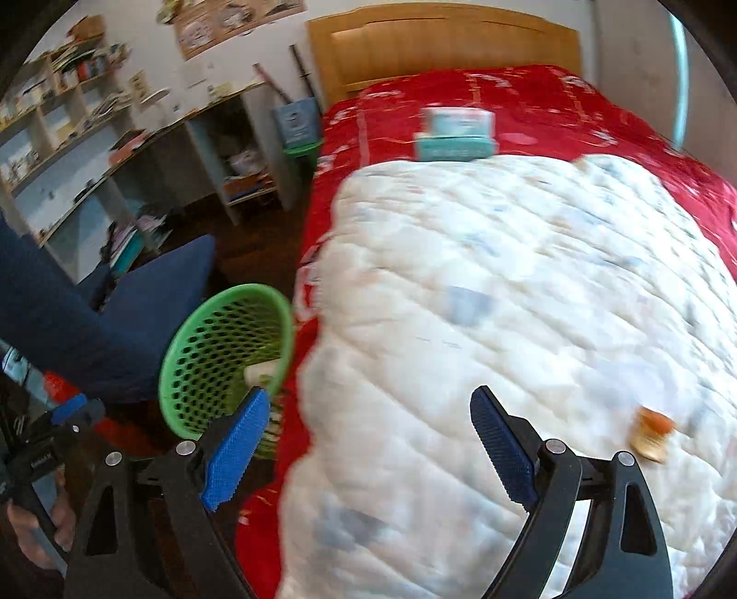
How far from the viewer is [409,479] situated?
155 mm

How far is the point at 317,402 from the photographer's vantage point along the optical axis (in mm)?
219

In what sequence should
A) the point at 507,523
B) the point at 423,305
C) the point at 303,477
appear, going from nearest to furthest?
the point at 507,523
the point at 303,477
the point at 423,305

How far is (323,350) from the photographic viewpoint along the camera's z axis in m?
0.247

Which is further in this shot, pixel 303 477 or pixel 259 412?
pixel 303 477

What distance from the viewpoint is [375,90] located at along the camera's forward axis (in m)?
1.096

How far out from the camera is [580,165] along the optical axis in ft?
1.301

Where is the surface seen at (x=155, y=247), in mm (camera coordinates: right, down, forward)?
(-1522, -477, 1570)

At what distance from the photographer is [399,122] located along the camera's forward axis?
653mm

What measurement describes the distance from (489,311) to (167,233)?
232.1cm

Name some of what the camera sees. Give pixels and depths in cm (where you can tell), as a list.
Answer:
- white quilt (529, 286): 24.2 cm
- wooden headboard (441, 41)
- red bedcover (529, 92)

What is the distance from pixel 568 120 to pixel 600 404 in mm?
1144

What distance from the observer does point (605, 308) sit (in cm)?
21.3

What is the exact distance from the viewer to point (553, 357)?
194 mm

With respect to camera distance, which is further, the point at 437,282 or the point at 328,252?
the point at 328,252

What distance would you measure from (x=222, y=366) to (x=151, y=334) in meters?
0.170

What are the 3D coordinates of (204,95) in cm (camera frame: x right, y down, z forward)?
(-104.6, -140.1, 118.1)

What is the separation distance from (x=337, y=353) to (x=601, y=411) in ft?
0.736
